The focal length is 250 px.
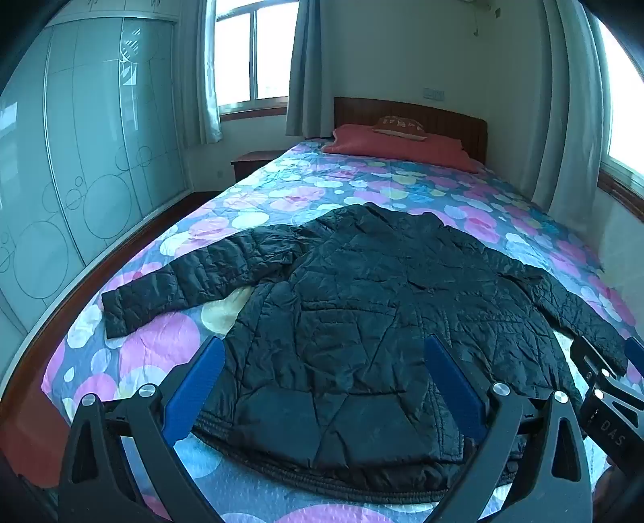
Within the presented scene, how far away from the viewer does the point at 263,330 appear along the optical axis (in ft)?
0.946

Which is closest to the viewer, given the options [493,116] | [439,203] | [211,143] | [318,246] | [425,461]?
[425,461]

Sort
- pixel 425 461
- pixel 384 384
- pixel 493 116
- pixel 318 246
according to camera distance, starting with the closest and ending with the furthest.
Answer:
pixel 425 461 < pixel 384 384 < pixel 318 246 < pixel 493 116

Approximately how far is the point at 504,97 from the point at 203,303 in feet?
6.633

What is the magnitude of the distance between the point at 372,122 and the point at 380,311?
68.18 inches

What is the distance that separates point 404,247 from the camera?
1.617 feet

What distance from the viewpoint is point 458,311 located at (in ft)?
1.121

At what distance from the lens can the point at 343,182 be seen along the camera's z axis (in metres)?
0.890

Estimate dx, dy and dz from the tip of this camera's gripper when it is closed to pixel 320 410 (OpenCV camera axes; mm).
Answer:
(-4, 109, 94)

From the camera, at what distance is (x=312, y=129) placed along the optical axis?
1.634 meters

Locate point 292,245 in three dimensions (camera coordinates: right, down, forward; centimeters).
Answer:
(-6.1, -4.6, 45.3)

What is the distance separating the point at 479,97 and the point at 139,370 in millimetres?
2373

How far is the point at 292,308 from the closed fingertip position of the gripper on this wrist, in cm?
21.8

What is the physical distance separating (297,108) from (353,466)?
197.9 centimetres

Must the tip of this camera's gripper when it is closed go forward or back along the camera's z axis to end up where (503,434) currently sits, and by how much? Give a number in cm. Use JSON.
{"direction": "back", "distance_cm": 8.7}

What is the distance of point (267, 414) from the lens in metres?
0.213

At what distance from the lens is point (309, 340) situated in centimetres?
30.4

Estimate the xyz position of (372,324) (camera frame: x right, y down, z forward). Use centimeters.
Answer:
(6.3, 7.2, 31.7)

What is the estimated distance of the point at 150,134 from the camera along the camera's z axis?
1.542m

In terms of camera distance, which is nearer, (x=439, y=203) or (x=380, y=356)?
(x=380, y=356)

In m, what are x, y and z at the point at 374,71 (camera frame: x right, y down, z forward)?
(0.383, -1.521, 1.417)

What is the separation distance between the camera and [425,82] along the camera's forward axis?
4.519 feet

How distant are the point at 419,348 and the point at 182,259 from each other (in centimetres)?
44.8

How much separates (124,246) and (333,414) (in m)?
2.154

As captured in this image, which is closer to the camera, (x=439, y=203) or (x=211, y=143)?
(x=439, y=203)

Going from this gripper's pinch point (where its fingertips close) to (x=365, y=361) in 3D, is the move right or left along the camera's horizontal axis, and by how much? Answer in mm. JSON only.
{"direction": "right", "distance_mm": 48}

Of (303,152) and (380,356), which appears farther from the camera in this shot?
(303,152)
